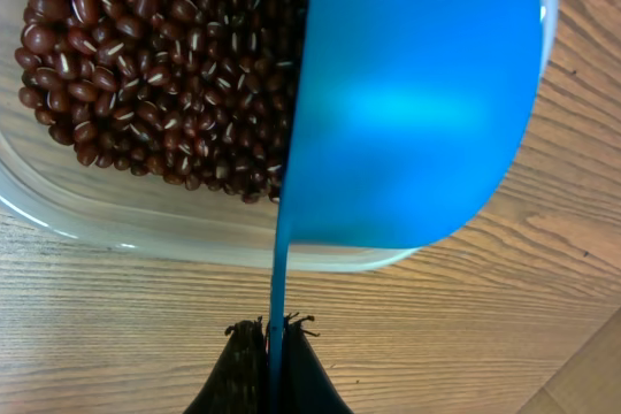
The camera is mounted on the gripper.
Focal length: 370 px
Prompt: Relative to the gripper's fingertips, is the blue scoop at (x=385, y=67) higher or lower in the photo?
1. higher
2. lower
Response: 1. higher

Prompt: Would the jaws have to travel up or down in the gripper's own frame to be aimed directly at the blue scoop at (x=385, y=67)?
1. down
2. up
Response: 2. up

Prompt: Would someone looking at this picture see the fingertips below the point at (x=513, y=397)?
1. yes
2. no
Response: 2. no

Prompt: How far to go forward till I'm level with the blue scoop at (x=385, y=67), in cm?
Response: 2.1 centimetres

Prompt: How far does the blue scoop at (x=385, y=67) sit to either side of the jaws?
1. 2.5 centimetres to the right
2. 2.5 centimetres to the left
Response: 1. 2.5 centimetres to the right

